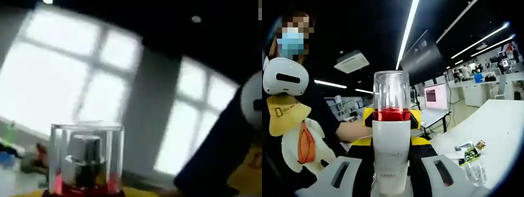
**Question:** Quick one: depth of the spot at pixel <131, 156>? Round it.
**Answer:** 264 centimeters

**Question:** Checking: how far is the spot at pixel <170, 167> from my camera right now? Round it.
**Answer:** 279 centimeters

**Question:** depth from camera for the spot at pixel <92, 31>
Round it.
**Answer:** 270 centimeters

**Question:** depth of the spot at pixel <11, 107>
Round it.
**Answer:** 223 centimeters

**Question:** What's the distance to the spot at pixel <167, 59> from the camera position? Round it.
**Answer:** 301 centimeters

